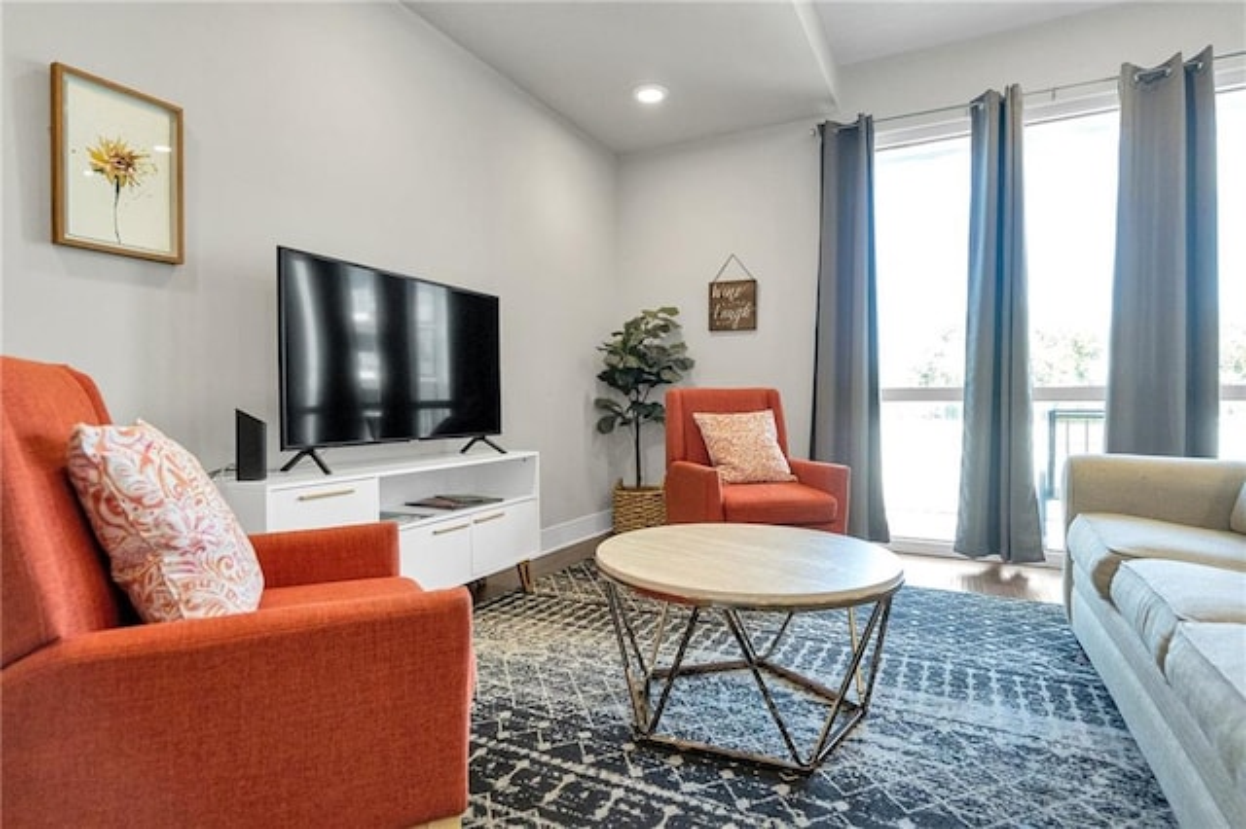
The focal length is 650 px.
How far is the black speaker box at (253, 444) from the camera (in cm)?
192.2
